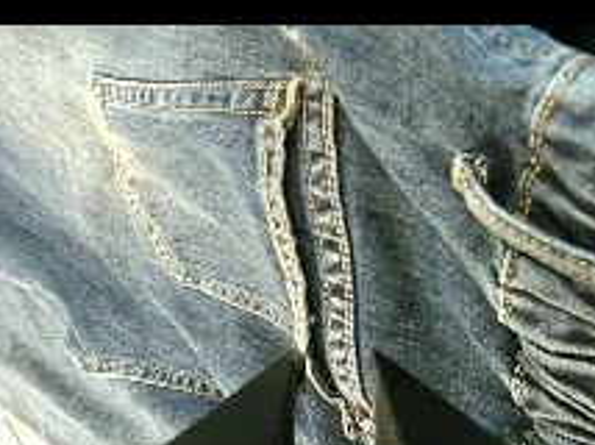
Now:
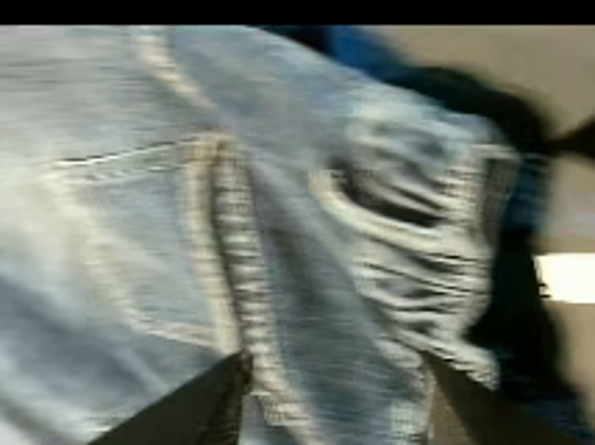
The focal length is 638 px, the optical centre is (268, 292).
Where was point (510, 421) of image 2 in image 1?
on the gripper
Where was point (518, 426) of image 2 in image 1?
on the gripper
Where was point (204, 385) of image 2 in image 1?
on the gripper
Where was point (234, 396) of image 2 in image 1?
on the gripper
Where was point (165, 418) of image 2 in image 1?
on the gripper
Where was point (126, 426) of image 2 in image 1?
on the gripper
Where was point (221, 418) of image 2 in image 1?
on the gripper
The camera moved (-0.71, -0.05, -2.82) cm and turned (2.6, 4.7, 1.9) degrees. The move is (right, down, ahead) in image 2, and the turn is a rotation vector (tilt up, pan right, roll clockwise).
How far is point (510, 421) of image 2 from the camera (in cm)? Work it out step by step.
Same point in image 1: it moves with the camera, so can't triangulate
Depth by eye: about 12.2 cm
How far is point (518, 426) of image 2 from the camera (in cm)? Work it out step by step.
Same point in image 1: it moves with the camera, so can't triangulate
Depth by eye: about 11.9 cm
